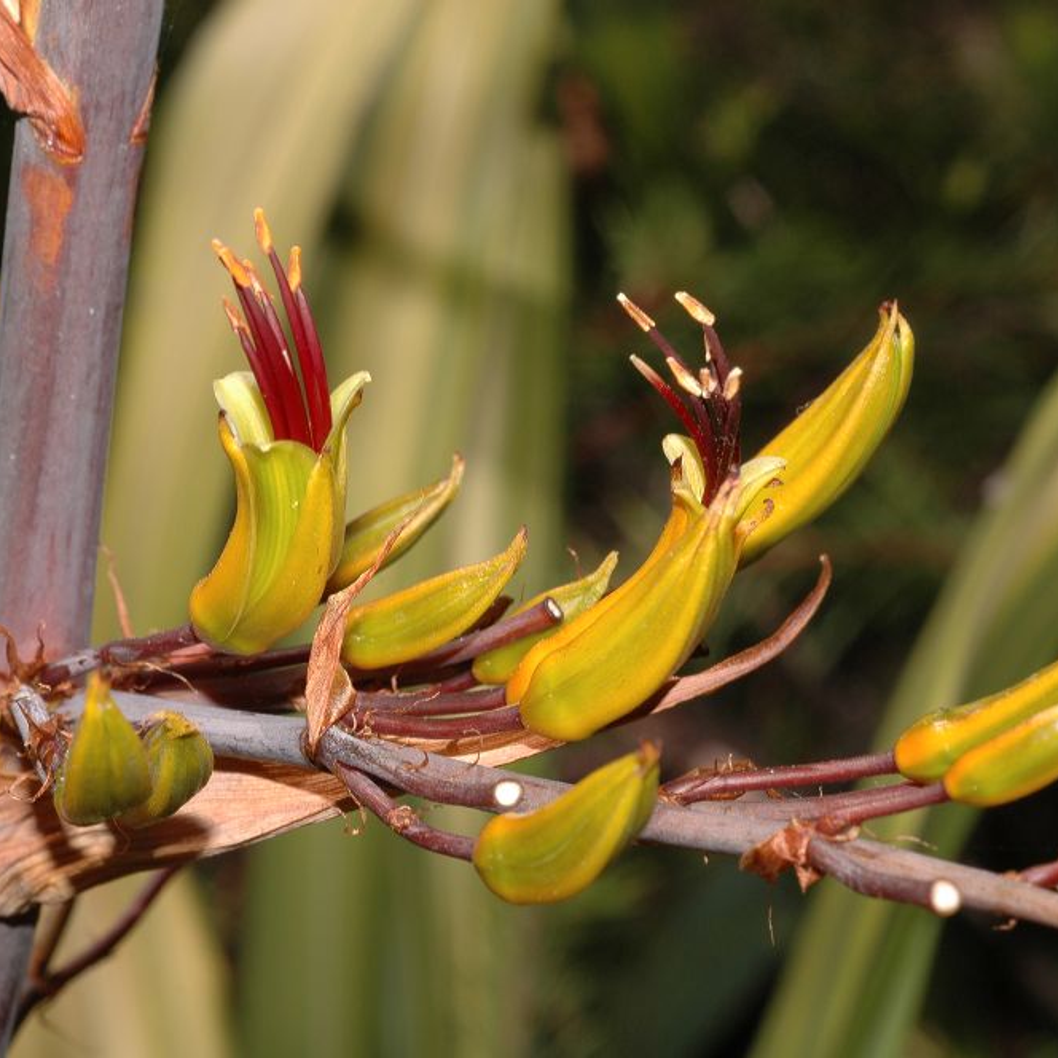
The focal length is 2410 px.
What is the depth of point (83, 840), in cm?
24.4
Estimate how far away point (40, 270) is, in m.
0.235
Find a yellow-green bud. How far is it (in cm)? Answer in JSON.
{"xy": [837, 432], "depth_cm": 22.9}
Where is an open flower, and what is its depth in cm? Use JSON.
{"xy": [670, 572], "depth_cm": 21.5}
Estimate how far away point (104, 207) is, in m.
0.234
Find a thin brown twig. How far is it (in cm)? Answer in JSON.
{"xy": [776, 778], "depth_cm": 21.5}
